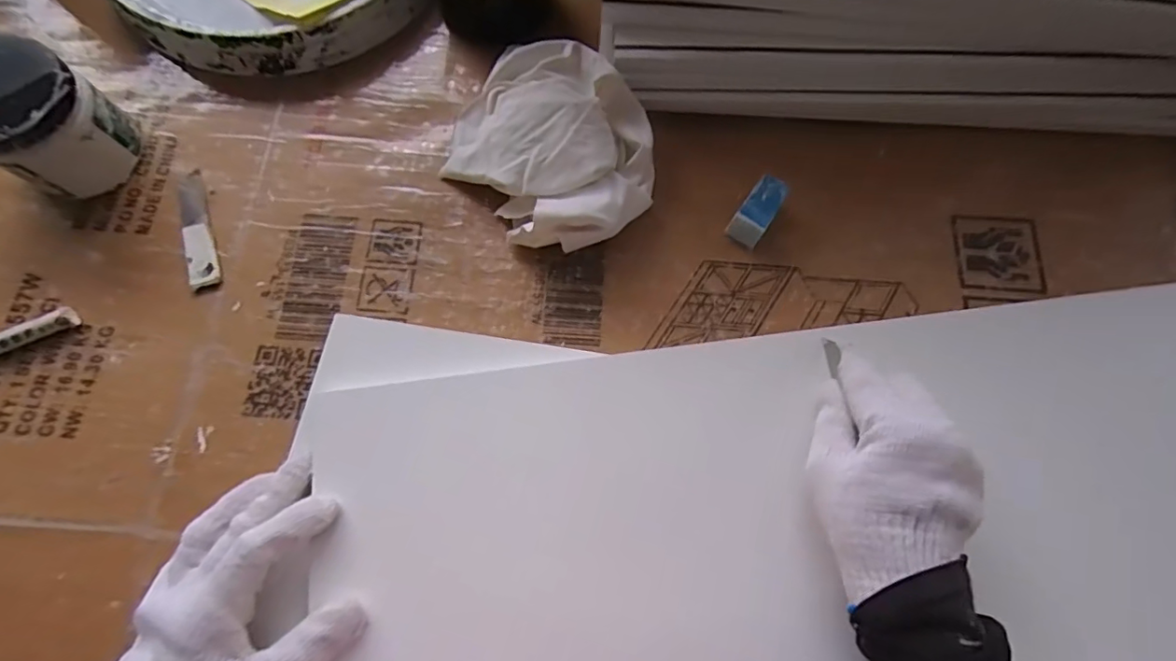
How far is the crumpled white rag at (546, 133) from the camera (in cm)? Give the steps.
Edges: (439, 171), (654, 170)
Actual size parallel to the image plane: about 16.6 cm
Size in pixels = sqrt((654 - 439)^2 + (171 - 170)^2) = 215 px
Focal length: about 530 px
Distance from the camera = focal length * actual size / size in pixels = 530 * 16.6 / 215 = 40.9 cm
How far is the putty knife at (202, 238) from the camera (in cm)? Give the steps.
Edges: (189, 172), (207, 287)
Actual size parallel to the image plane: about 8.8 cm
Size in pixels = sqrt((207 - 189)^2 + (287 - 172)^2) = 116 px
Distance from the camera = focal length * actual size / size in pixels = 530 * 8.8 / 116 = 40.2 cm
